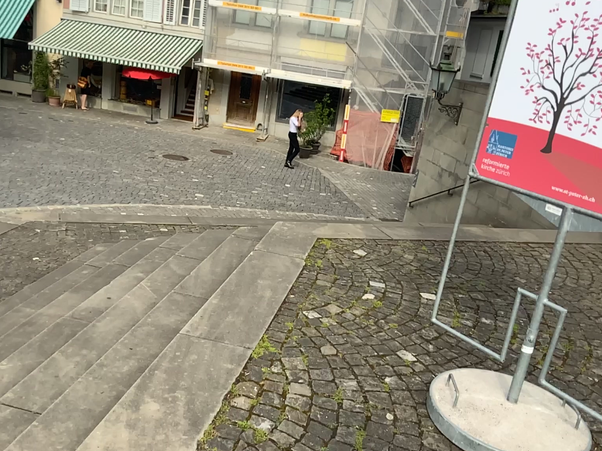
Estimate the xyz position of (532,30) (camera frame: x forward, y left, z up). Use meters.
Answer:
(2.45, -0.89, 0.76)

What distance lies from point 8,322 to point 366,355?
8.35ft

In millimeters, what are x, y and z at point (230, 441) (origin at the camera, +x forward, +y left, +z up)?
(2194, 245, -750)

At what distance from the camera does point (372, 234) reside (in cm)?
494

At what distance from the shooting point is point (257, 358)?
2775 millimetres

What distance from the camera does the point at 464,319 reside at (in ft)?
11.7

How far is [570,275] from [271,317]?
8.77 ft

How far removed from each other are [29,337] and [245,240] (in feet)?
5.51

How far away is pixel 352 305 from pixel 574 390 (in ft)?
3.87

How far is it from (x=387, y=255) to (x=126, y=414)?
2621 mm

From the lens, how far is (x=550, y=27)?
2.39 metres

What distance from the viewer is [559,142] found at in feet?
7.79

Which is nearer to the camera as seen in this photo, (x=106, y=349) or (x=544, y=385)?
(x=544, y=385)

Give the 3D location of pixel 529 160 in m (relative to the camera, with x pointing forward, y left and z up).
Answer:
(2.46, -0.88, 0.25)

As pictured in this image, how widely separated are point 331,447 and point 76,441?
36.1 inches

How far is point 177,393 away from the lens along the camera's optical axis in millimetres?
2392

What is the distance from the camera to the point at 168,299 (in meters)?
3.70

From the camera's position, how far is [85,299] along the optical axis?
4.30 metres

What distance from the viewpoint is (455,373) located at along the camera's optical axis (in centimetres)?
276
